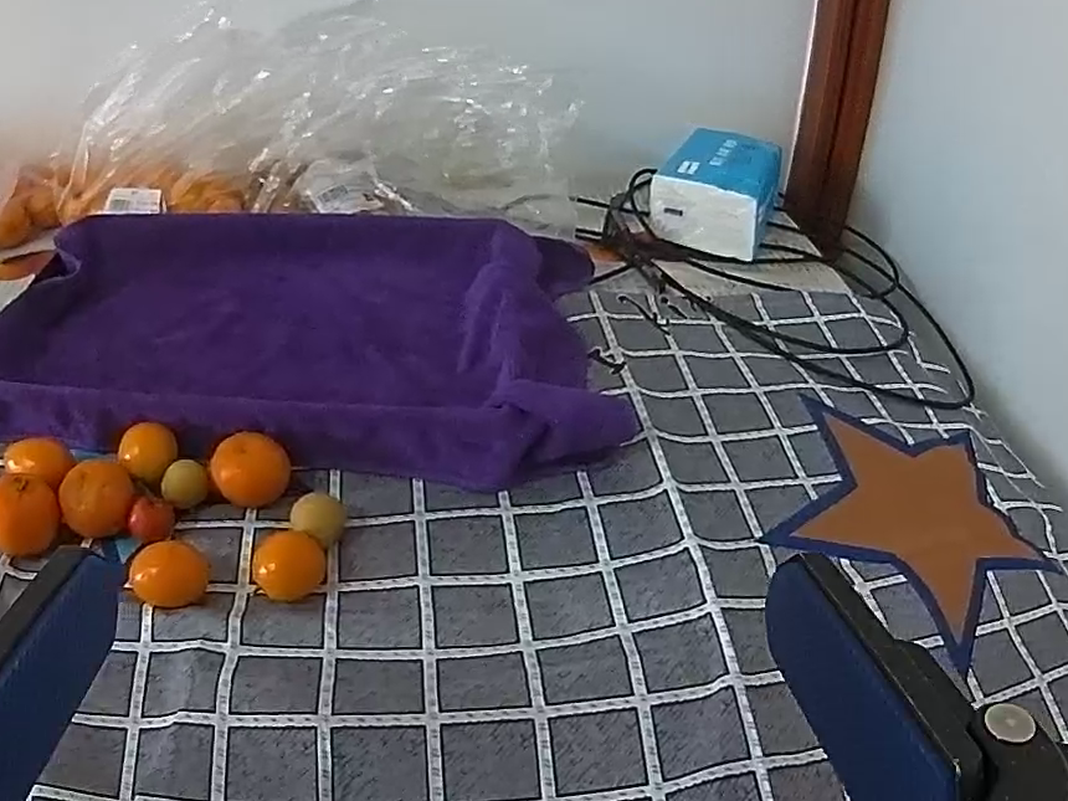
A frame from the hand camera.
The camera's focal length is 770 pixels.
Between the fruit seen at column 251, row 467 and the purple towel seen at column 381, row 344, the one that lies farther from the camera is the purple towel.
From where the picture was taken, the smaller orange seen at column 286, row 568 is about 32 centimeters away.
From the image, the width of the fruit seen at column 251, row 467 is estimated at 4 centimeters.
